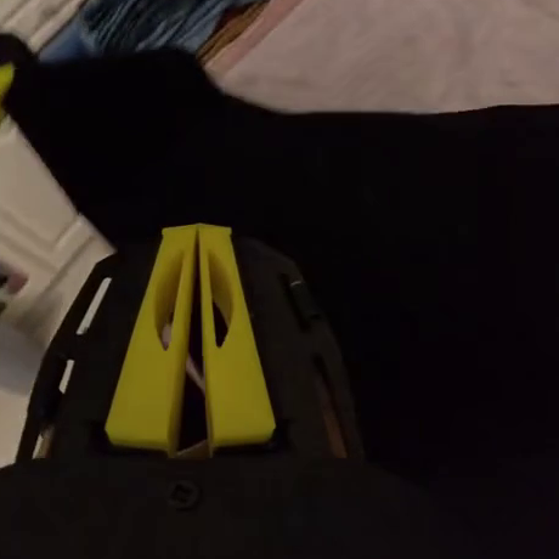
Input: Quick sanity check: the spot at pixel [263, 474] more than 4 centimeters out from the camera?
Output: yep
Input: Measure the straight-line distance from the spot at pixel [263, 474] to the spot at pixel [315, 528].
Output: 1.3 centimeters
Input: What's the range from the camera to the spot at pixel [165, 18]?
Output: 84.0 centimeters
Input: The spot at pixel [176, 537]: less than 9 centimeters from camera?
Output: yep
Input: distance the spot at pixel [71, 40] and the spot at pixel [176, 537]
Output: 171.5 centimeters
Input: Quick sanity check: the spot at pixel [459, 33] more than 100 centimeters out from the camera?
Output: nope
Input: What is the direct line distance between the spot at pixel [495, 88] and the spot at pixel [459, 33]?
Output: 16.1 centimeters
